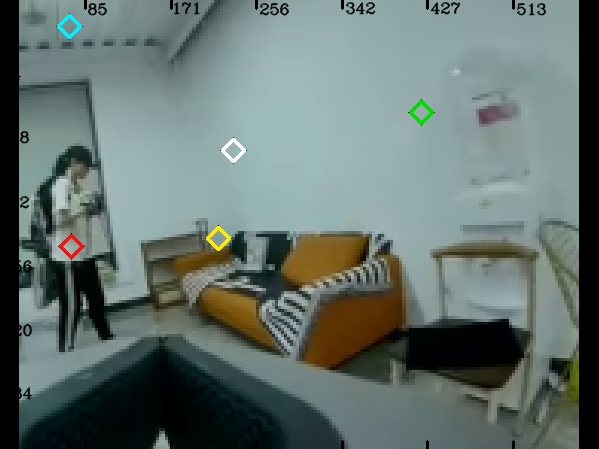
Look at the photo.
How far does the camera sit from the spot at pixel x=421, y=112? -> From the viewpoint of this photo, the spot at pixel x=421, y=112 is 1.59 metres away.
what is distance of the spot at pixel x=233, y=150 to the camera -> Measured from the camera, the spot at pixel x=233, y=150 is 2.83 metres away.
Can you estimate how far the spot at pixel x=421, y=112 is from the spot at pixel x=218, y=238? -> The spot at pixel x=421, y=112 lies at a distance from the spot at pixel x=218, y=238 of about 2.37 metres.
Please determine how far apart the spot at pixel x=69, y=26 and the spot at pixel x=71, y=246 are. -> The straight-line distance between the spot at pixel x=69, y=26 and the spot at pixel x=71, y=246 is 2.16 metres.
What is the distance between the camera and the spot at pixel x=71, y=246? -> The distance from the camera to the spot at pixel x=71, y=246 is 1.79 metres.
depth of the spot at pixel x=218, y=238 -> The picture puts the spot at pixel x=218, y=238 at a depth of 3.36 metres.
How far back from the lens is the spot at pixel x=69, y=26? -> In this image, the depth of the spot at pixel x=69, y=26 is roughly 2.13 metres.
